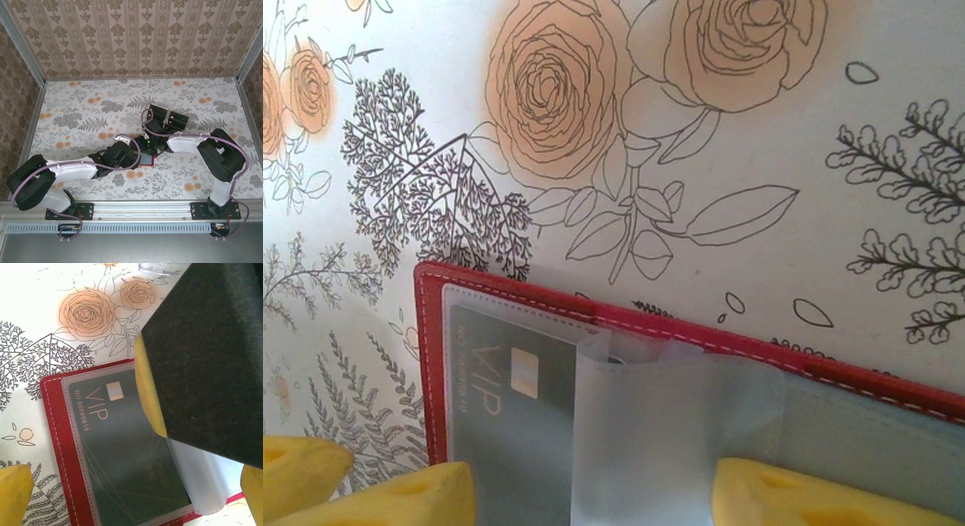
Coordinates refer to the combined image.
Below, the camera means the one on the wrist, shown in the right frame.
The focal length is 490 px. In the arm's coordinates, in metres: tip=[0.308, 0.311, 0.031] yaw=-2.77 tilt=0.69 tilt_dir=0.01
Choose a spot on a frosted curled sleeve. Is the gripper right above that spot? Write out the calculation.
Frosted curled sleeve: at (642, 471)
Going straight down, the gripper lands at: (614, 469)
Gap right in the picture ≈ 0.005 m
Gap up in the picture ≈ -0.001 m
Picture right, in the arm's axes = (cos(yaw), sin(yaw)) = (cos(-2.77), sin(-2.77)) = (-0.932, -0.363)
Picture up, in the arm's axes = (-sin(yaw), cos(yaw)) = (0.363, -0.932)
Move = gap right × picture right + gap up × picture up = 0.005 × (-0.932, -0.363) + (-0.001) × (0.363, -0.932) = (-0.005, -0.001) m
New position = tip + move = (0.308, 0.311) + (-0.005, -0.001) = (0.303, 0.310) m
Distance to move = √((-0.005)² + (-0.001)²) = 0.005 m
Lined up (within 0.02 m)? 0.005 < 0.02, so yes
